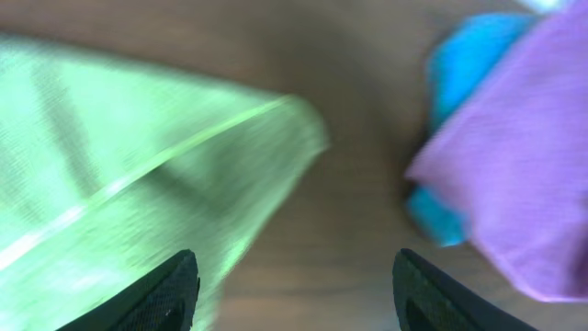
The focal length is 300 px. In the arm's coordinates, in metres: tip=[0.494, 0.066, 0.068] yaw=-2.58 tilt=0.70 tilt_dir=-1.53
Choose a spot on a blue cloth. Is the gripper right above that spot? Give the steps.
Blue cloth: at (464, 60)
Going straight down, the gripper lands at: (236, 248)
Offset right in the picture ≈ 0.158 m
Offset up in the picture ≈ 0.133 m
Picture right, in the arm's axes = (cos(yaw), sin(yaw)) = (cos(-2.58), sin(-2.58)) = (-0.846, -0.533)
Picture up, in the arm's axes = (-sin(yaw), cos(yaw)) = (0.533, -0.846)
Move = offset right * picture right + offset up * picture up = 0.158 * (-0.846, -0.533) + 0.133 * (0.533, -0.846) = (-0.063, -0.197) m
Target = tip + move = (0.494, 0.066) + (-0.063, -0.197) = (0.431, -0.131) m
Distance to move = sqrt((-0.063)^2 + (-0.197)^2) = 0.207 m
Lined up (within 0.02 m)? 0.207 >= 0.02, so no
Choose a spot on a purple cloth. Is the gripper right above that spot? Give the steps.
Purple cloth: at (501, 164)
Going straight down, the gripper lands at: (236, 248)
Offset right in the picture ≈ 0.170 m
Offset up in the picture ≈ 0.054 m
Picture right, in the arm's axes = (cos(yaw), sin(yaw)) = (cos(-2.58), sin(-2.58)) = (-0.846, -0.533)
Picture up, in the arm's axes = (-sin(yaw), cos(yaw)) = (0.533, -0.846)
Move = offset right * picture right + offset up * picture up = 0.170 * (-0.846, -0.533) + 0.054 * (0.533, -0.846) = (-0.115, -0.136) m
Target = tip + move = (0.494, 0.066) + (-0.115, -0.136) = (0.379, -0.070) m
Distance to move = sqrt((-0.115)^2 + (-0.136)^2) = 0.178 m
Lined up (within 0.02 m)? 0.178 >= 0.02, so no
